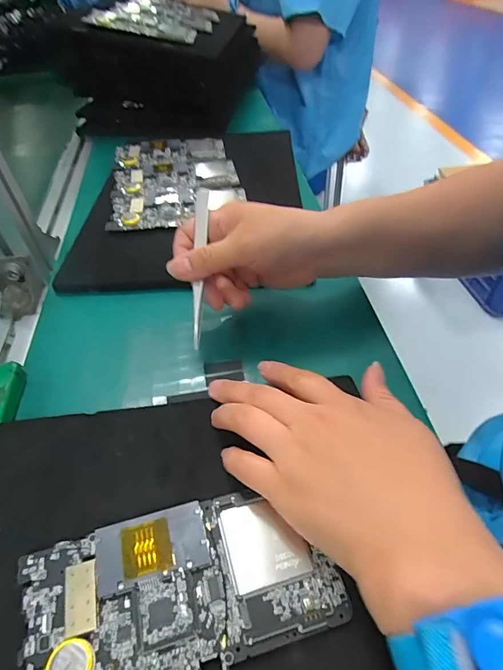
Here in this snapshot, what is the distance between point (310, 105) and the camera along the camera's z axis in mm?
951

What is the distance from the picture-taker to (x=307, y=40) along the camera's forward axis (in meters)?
0.802

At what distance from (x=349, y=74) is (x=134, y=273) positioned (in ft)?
2.775

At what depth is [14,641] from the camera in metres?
0.192

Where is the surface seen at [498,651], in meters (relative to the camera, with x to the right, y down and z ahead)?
(0.076, 0.097, 0.128)

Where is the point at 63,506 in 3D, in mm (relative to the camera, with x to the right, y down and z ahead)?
(-107, 98, 225)

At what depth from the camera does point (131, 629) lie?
190 mm

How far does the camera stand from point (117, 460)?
0.818 ft

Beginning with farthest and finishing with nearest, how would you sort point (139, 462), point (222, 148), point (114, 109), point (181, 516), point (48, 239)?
point (114, 109)
point (222, 148)
point (48, 239)
point (139, 462)
point (181, 516)

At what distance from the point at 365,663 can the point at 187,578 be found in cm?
9.1

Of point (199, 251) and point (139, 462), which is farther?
point (199, 251)

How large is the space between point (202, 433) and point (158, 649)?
0.111 meters

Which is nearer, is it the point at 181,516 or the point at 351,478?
the point at 351,478

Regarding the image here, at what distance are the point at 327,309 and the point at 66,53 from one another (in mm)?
508

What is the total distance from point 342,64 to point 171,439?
0.958 metres

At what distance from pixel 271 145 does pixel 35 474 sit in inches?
21.10

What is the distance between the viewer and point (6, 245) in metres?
0.348

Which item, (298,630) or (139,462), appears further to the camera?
(139,462)

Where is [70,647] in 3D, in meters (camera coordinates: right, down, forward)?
(-0.082, 0.142, 0.182)

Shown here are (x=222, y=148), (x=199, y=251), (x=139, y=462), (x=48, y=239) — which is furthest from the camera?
(x=222, y=148)

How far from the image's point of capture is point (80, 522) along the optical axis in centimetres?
22.0

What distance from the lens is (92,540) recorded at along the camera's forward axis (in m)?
0.215

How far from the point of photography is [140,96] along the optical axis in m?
0.574
